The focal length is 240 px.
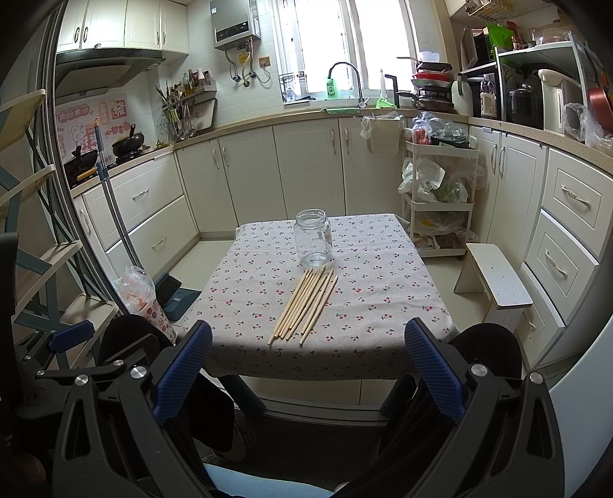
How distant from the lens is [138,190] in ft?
3.566

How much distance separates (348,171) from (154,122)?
183.8 centimetres

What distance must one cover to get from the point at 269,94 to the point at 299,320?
1800mm

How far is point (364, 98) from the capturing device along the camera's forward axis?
1.381 meters

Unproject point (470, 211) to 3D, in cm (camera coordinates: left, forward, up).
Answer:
(-84.6, 100.0, 23.7)

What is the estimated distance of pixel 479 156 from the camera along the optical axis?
872 mm

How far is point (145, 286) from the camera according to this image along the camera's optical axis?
748 millimetres

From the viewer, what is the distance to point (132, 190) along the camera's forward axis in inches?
40.80

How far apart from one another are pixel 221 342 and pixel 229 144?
1.276 metres

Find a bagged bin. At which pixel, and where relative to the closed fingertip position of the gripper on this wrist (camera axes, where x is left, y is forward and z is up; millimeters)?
[144,299], offset (633, 610, -128)

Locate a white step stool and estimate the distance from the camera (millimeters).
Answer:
[494, 282], 625 millimeters

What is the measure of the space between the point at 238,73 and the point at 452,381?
2121 mm

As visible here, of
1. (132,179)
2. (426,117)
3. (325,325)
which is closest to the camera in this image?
(325,325)

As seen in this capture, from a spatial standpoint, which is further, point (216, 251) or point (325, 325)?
point (216, 251)

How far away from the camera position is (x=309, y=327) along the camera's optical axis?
0.389 metres

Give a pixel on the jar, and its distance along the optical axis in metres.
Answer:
(313,238), 0.514 metres

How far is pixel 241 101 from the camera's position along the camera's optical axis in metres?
1.570

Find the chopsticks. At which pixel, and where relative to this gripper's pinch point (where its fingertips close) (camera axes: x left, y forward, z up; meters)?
[307,305], offset (0.003, 0.317, -0.056)

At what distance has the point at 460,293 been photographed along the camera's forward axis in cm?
94.6

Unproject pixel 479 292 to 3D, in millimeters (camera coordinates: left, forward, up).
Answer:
(-833, 913, -171)

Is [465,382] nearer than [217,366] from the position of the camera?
Yes
